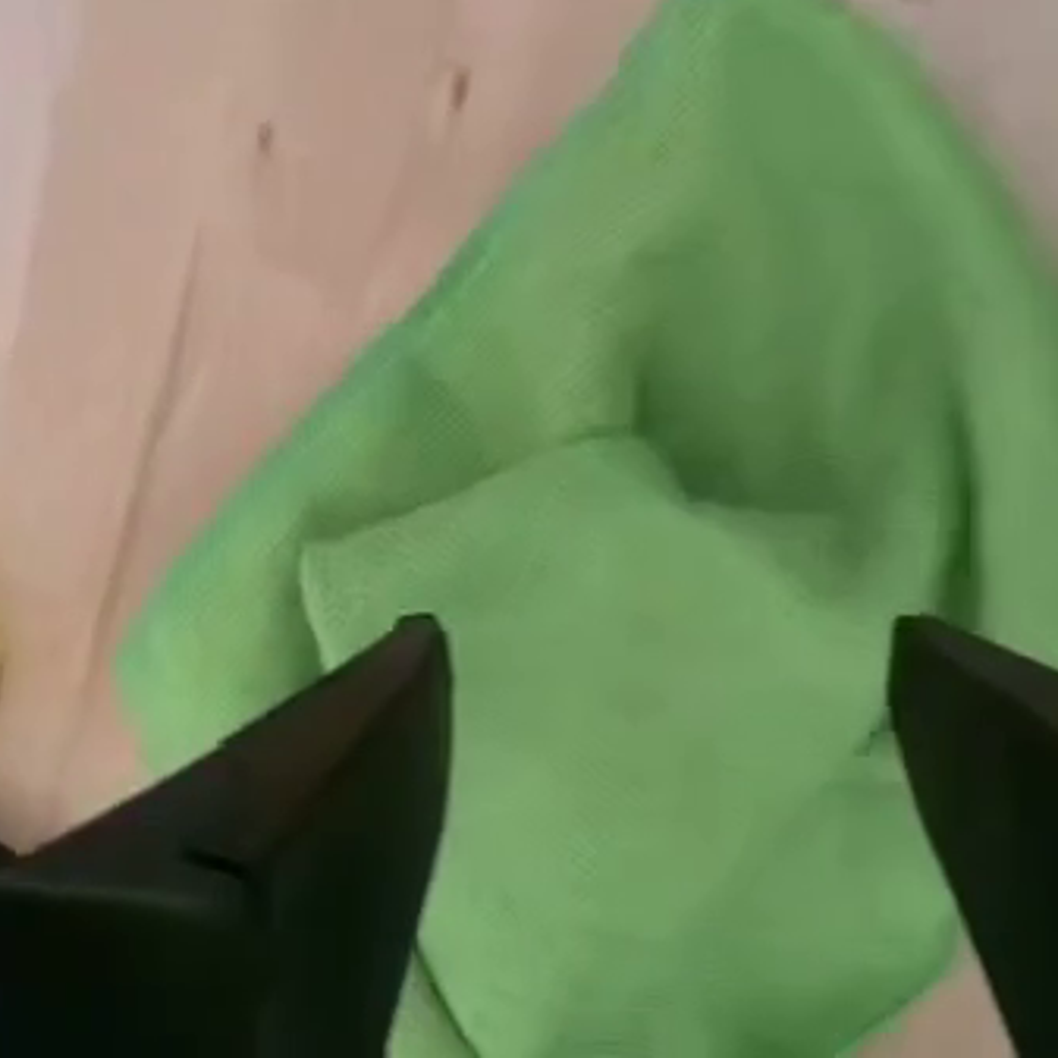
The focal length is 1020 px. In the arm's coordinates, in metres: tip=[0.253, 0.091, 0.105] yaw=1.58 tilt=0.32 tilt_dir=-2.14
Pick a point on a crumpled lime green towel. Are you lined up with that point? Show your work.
Crumpled lime green towel: at (663, 560)
Where the gripper would land: (756, 533)
Error right in the picture ≈ -0.017 m
Error up in the picture ≈ -0.006 m
Picture right, in the arm's axes = (cos(yaw), sin(yaw)) = (cos(1.58), sin(1.58)) = (-0.009, 1.000)
Picture up, in the arm's axes = (-sin(yaw), cos(yaw)) = (-1.000, -0.009)
Move = error right · picture right + error up · picture up = -0.017 · (-0.009, 1.000) + (-0.006) · (-1.000, -0.009) = (0.006, -0.017) m
Target = tip + move = (0.253, 0.091) + (0.006, -0.017) = (0.259, 0.074) m
Length of the move = √(0.006² + (-0.017)²) = 0.018 m
Lined up (within 0.02 m)? 0.018 < 0.02, so yes
